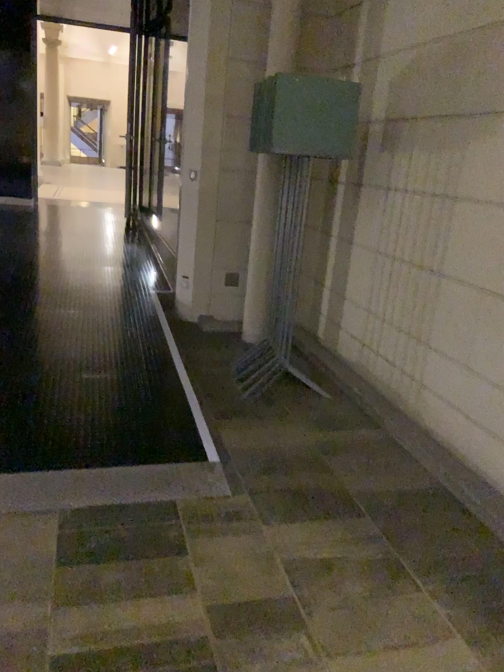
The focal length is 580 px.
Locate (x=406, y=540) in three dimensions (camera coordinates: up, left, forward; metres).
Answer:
(-0.79, -0.60, 2.27)

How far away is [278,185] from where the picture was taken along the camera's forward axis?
4.11m

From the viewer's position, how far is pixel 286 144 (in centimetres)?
322

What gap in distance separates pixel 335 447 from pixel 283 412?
1.51 ft

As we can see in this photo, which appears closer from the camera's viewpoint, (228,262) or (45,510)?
(45,510)

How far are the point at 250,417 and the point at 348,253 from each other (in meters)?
1.55

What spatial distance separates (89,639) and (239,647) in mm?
430

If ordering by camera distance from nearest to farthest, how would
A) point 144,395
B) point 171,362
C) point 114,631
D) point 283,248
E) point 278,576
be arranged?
point 114,631 → point 278,576 → point 144,395 → point 171,362 → point 283,248

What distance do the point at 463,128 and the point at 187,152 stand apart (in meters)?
2.43

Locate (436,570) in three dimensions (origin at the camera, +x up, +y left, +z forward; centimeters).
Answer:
(-84, -66, 210)

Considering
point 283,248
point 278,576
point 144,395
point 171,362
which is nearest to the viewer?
point 278,576

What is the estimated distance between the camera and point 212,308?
16.1ft

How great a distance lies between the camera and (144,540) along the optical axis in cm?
212

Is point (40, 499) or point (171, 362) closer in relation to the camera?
point (40, 499)

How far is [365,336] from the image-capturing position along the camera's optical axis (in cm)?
392

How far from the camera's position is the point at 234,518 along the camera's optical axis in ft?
7.53

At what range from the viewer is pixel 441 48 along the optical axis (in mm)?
3060

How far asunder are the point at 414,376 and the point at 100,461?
1.81m

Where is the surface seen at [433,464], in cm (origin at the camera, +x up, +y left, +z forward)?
(-61, -86, 277)

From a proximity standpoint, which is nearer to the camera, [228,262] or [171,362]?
[171,362]

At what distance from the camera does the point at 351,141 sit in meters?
3.70

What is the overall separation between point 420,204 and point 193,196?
2.05 m

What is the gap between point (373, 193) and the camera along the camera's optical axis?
12.5 ft
